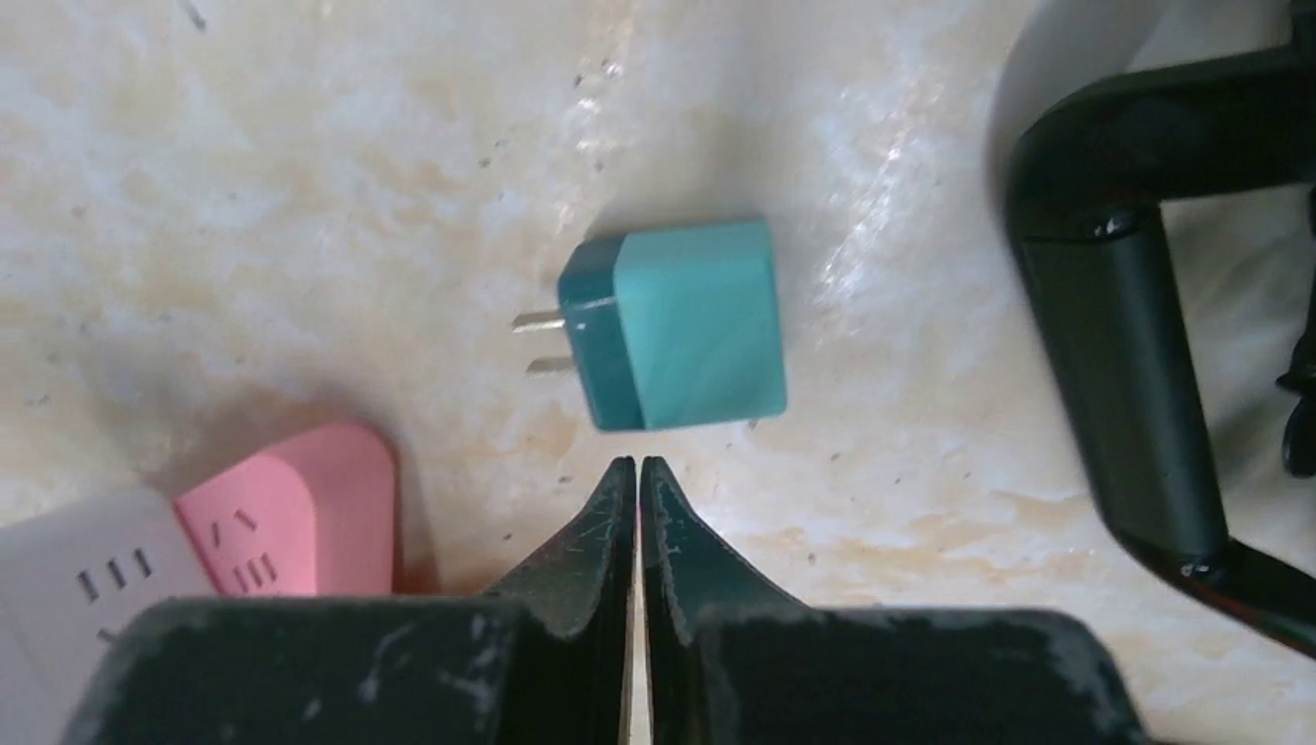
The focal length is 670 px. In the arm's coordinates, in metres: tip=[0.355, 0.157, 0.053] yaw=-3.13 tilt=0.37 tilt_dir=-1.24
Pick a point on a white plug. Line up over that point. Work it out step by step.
White plug: at (98, 557)
Where the gripper would land: (658, 389)
Gap right in the image ≈ -0.133 m
Gap up in the image ≈ -0.030 m
Image right, in the arm's axes = (cos(yaw), sin(yaw)) = (cos(-3.13), sin(-3.13)) = (-1.000, -0.012)
Image up, in the arm's axes = (-sin(yaw), cos(yaw)) = (0.012, -1.000)
Move = gap right × image right + gap up × image up = -0.133 × (-1.000, -0.012) + (-0.030) × (0.012, -1.000) = (0.133, 0.032) m
Target = tip + move = (0.355, 0.157) + (0.133, 0.032) = (0.488, 0.189) m
Distance to move = √(0.133² + 0.032²) = 0.137 m
Lined up to begin with (within 0.02 m)? 0.137 ≥ 0.02, so no
